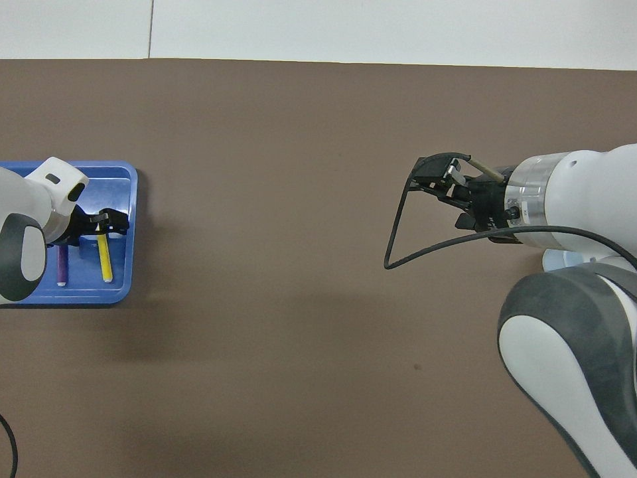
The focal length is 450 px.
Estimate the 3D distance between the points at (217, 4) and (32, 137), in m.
0.458
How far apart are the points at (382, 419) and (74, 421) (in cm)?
55.6
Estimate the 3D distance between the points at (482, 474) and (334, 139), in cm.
69.0
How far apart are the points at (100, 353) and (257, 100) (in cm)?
57.1
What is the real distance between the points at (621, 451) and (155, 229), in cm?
81.5
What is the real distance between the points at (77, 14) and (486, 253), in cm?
97.0
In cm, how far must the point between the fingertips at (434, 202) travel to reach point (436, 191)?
7.6
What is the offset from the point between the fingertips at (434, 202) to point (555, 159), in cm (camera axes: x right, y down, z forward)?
6.2, -2.1, -20.4
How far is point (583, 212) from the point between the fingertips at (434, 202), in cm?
25.5
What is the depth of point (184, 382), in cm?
84.2
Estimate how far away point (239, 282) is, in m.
0.866
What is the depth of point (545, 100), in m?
0.930
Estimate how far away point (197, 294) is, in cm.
85.9
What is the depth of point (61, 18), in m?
0.941
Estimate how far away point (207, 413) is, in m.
0.827
